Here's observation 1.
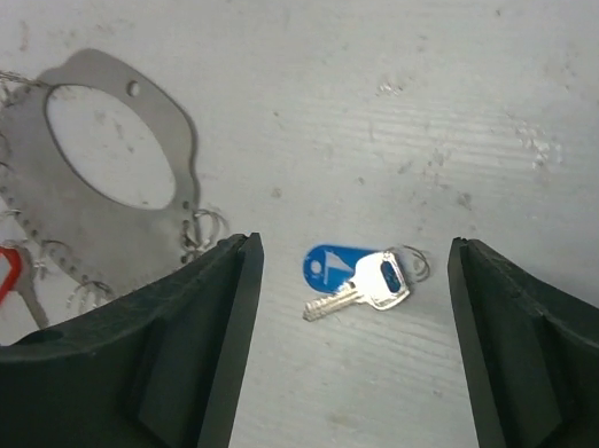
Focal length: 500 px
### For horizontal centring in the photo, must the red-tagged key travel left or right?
right

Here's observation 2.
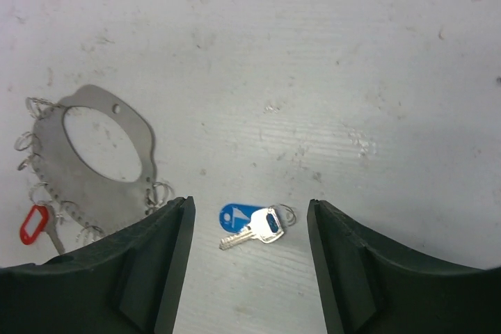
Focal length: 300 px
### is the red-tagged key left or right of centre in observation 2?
left

